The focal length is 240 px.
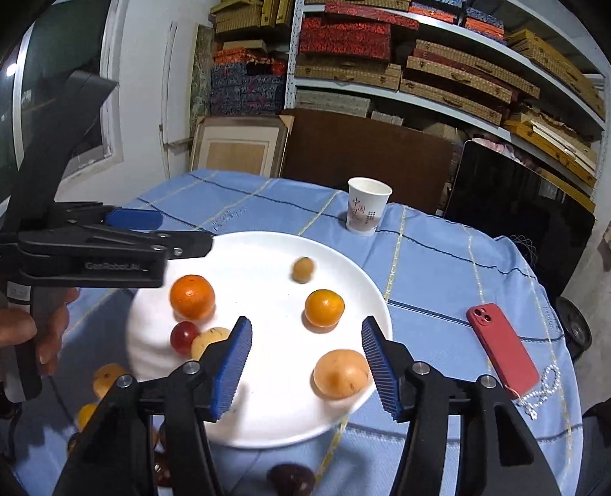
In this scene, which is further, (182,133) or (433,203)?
(182,133)

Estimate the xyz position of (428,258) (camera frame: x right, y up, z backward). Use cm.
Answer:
(20.6, -1.6, -36.8)

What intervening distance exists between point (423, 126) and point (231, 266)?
1205mm

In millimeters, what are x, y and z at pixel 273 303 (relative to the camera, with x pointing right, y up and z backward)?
(-36, -61, -260)

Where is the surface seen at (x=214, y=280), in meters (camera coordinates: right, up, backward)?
(-0.110, -0.038, -0.274)

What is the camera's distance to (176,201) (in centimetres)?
44.8

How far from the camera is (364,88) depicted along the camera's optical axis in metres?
0.97

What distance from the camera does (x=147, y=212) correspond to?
0.617 feet

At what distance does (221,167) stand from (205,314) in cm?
129.9

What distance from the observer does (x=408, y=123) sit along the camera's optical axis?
1045mm

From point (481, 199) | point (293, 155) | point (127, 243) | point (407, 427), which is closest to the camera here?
point (127, 243)

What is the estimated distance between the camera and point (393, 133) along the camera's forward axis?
1017 mm

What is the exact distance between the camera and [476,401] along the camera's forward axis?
5.3 centimetres

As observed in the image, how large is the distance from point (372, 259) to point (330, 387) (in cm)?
22.7

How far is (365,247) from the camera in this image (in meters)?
0.38

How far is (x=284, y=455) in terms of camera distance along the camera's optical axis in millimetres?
134

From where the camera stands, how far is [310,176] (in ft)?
4.09

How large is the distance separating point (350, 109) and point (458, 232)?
0.93m

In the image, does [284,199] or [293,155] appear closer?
[284,199]

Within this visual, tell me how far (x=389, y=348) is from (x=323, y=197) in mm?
446

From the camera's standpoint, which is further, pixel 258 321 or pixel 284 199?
pixel 284 199

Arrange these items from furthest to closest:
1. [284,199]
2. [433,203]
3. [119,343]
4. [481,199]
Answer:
[433,203]
[481,199]
[284,199]
[119,343]

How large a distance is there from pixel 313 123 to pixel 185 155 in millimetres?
873
